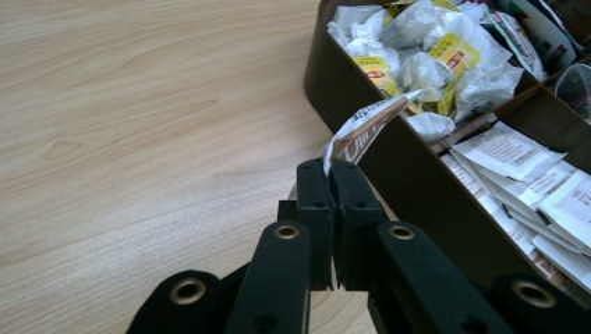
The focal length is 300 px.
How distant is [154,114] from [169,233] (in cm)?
8.7

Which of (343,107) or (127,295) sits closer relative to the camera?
(127,295)

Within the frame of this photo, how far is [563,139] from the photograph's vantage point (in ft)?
0.69

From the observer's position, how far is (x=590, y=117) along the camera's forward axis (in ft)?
0.72

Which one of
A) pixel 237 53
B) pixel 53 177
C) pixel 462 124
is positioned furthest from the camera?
pixel 237 53

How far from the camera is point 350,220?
76 millimetres

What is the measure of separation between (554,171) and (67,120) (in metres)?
0.33

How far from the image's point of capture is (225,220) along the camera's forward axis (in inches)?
7.22

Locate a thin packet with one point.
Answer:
(365, 125)

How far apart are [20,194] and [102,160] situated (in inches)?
1.76

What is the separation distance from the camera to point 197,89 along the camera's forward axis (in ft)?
0.74

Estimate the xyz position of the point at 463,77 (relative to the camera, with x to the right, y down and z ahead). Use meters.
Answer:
(0.117, -0.062, 0.206)

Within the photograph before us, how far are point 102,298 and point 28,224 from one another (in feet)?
0.20

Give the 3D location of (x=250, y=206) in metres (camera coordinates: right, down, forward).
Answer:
(-0.028, 0.025, 0.190)

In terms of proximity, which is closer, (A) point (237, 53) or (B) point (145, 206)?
(B) point (145, 206)

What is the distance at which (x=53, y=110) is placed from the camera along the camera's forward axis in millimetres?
200

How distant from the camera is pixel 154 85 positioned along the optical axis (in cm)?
22.2

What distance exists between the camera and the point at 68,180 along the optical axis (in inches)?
7.06
